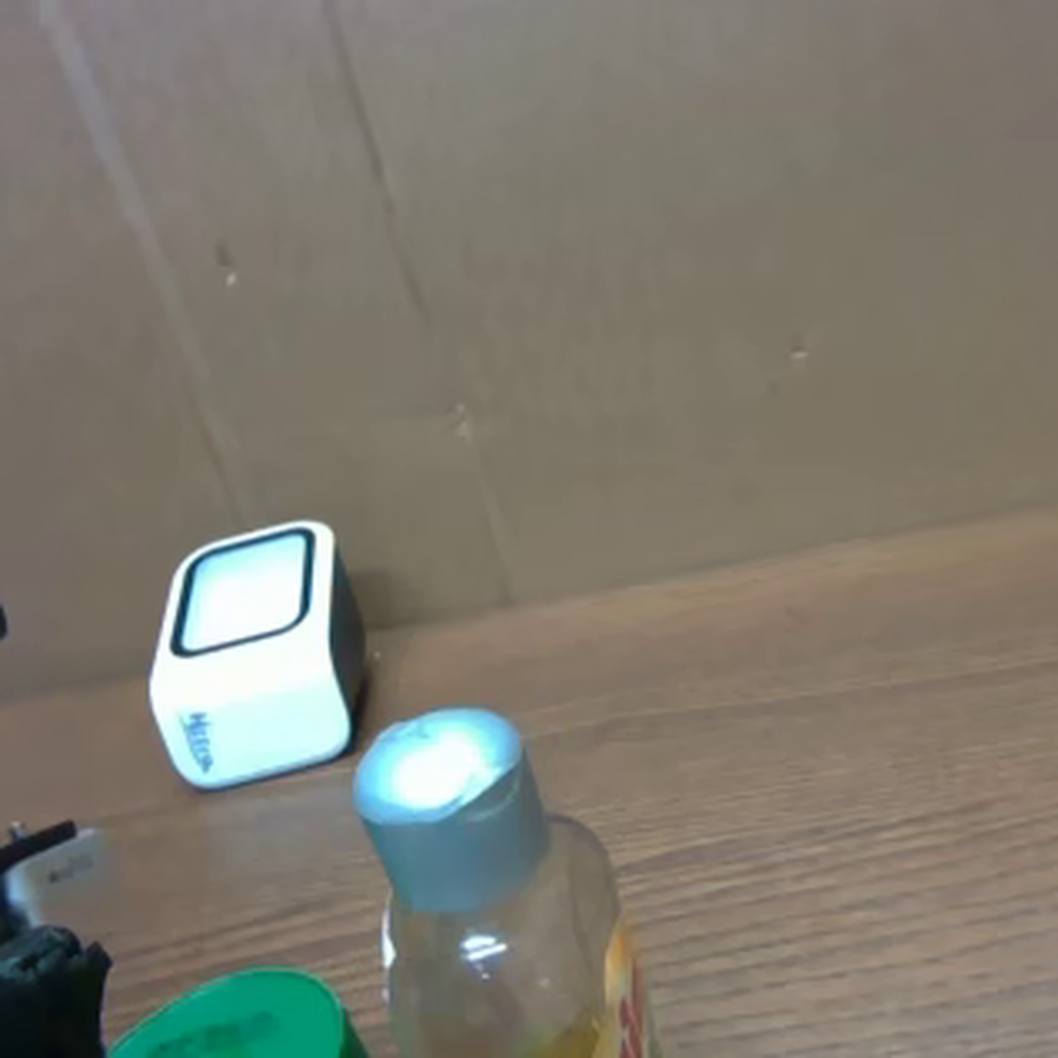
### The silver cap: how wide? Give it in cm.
I'd put it at 2.9 cm.

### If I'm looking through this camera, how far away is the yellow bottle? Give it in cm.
Roughly 19.3 cm.

